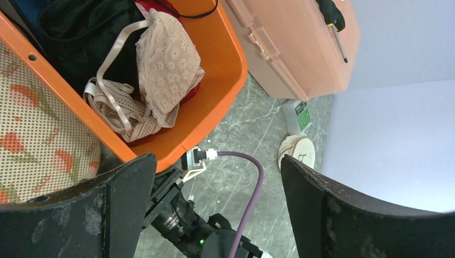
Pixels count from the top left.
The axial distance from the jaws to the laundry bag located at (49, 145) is 75 mm.
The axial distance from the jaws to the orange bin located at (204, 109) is 182 mm.
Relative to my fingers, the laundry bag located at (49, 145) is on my left.
